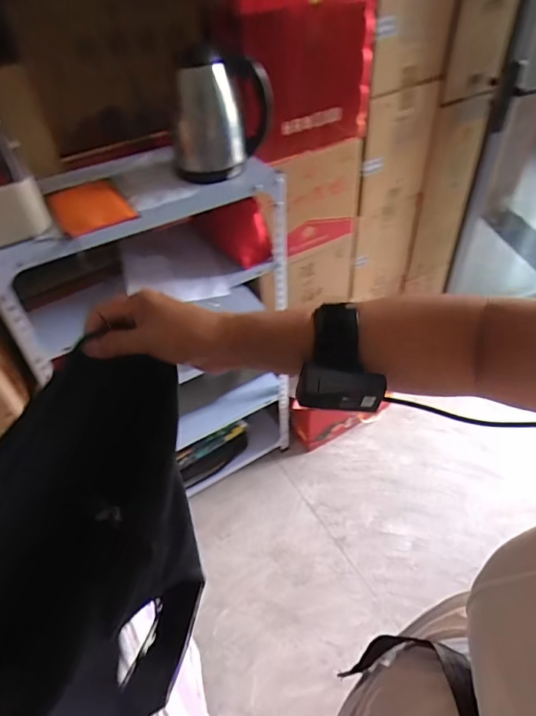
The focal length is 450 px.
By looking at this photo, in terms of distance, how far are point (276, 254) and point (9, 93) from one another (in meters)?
0.602

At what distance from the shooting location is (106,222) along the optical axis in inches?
31.35

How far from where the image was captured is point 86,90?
3.394 ft

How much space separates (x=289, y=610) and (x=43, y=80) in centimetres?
145.3

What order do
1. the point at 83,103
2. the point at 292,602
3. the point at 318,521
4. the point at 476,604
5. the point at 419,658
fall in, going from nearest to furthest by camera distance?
the point at 476,604 → the point at 419,658 → the point at 83,103 → the point at 292,602 → the point at 318,521

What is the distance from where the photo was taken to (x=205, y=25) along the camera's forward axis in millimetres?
863

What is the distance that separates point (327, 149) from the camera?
117.2 centimetres

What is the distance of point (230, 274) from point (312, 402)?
0.714 m

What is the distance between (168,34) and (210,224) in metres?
0.374

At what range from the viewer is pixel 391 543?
4.448ft

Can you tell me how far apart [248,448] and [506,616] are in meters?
1.303

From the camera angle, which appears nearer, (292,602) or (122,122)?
(122,122)

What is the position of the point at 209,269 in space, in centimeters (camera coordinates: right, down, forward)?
(-13.5, -20.4, 104.3)

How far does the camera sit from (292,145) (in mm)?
1114

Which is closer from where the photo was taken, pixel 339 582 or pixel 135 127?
pixel 135 127

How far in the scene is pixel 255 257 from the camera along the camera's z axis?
1.029 meters

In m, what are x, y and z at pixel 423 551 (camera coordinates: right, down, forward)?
(0.460, 0.571, 1.332)

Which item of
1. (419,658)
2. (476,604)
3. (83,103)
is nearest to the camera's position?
(476,604)

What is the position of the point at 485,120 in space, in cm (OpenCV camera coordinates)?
(62.5, -68.2, 129.9)

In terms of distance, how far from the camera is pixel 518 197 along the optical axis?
8.050 feet

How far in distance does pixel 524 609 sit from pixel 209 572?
1.227m

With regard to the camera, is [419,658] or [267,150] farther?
[267,150]

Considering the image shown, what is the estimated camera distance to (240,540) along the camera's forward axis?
1407mm
